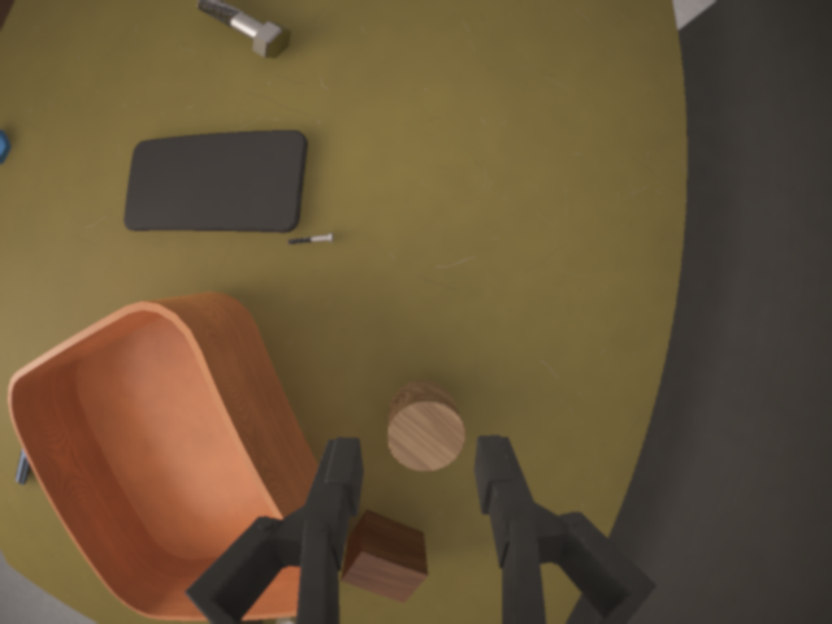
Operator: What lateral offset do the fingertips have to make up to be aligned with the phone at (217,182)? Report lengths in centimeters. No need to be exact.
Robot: left by 14 centimeters
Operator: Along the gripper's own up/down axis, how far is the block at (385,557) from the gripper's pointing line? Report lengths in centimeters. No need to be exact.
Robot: down by 14 centimeters
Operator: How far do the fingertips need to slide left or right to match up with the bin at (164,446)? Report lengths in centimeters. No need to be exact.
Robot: left by 21 centimeters
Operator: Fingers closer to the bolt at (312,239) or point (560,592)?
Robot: the bolt at (312,239)
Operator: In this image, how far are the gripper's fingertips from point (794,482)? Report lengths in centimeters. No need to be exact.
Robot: 35 centimeters
